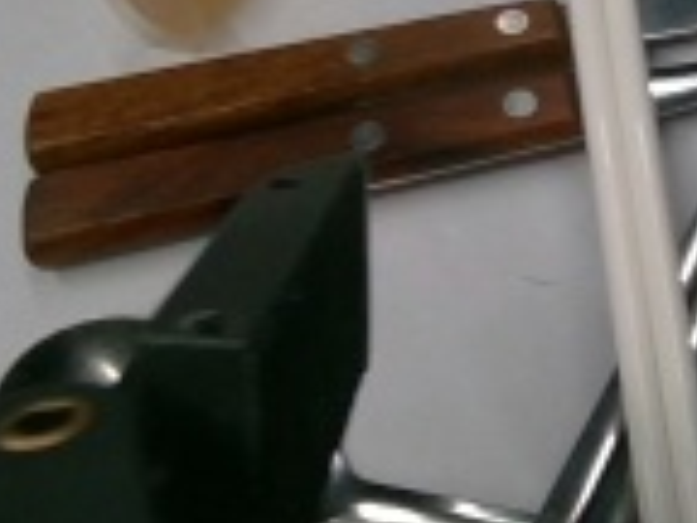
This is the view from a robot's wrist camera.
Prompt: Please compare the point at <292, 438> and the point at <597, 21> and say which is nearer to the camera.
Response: the point at <292, 438>

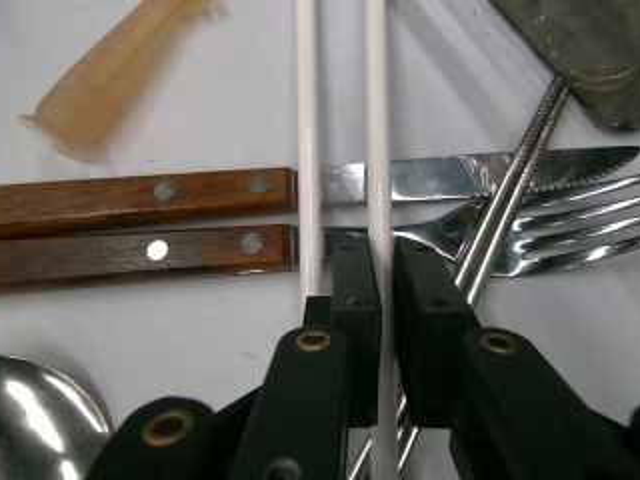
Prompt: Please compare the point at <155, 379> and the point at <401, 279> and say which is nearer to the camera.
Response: the point at <401, 279>

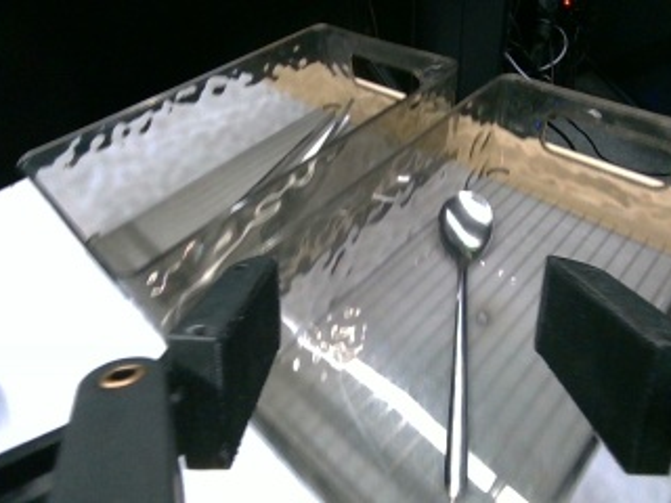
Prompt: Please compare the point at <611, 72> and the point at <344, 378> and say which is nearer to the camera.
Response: the point at <344, 378>

